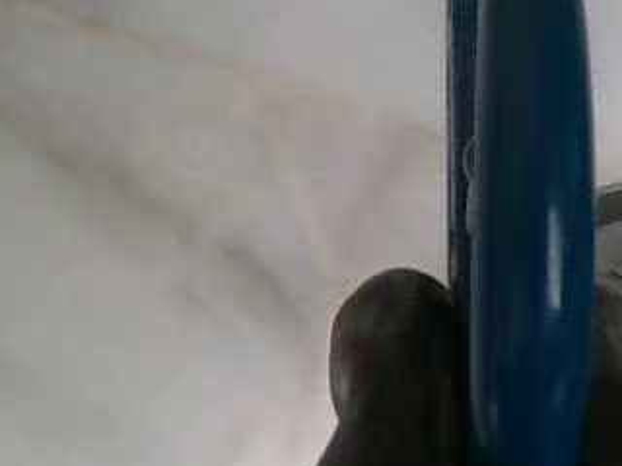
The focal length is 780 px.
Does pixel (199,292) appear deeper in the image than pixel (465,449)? yep
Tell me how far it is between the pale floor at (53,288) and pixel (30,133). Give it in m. 0.11 m
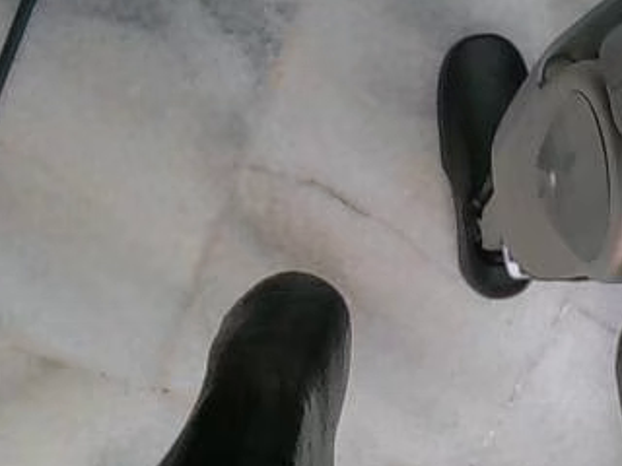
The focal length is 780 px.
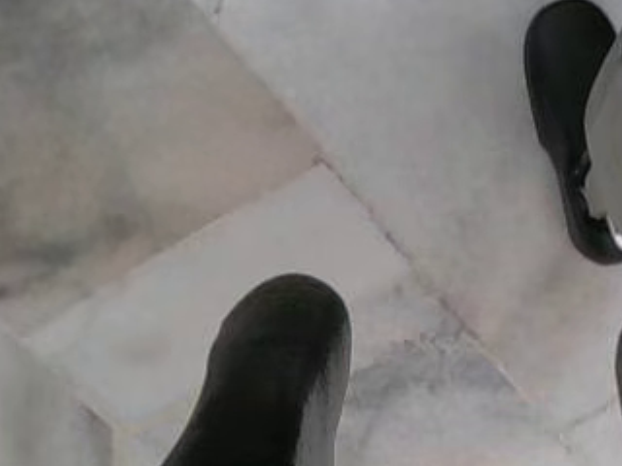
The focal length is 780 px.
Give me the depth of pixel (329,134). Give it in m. 0.60 m
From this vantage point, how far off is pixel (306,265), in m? 0.62 m
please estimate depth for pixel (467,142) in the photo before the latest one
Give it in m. 0.56 m
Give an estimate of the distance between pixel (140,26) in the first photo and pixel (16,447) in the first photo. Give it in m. 0.32 m
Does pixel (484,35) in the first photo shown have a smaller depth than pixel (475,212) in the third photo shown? yep
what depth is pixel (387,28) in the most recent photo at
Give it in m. 0.57 m
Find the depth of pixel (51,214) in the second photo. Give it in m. 0.61 m
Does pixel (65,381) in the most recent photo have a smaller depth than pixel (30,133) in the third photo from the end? nope
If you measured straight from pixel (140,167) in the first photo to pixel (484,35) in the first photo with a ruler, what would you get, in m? 0.53 m
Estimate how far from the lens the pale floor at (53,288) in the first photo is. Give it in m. 0.59 m
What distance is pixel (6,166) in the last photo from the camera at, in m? 0.65 m
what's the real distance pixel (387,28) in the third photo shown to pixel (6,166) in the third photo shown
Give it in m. 0.31 m
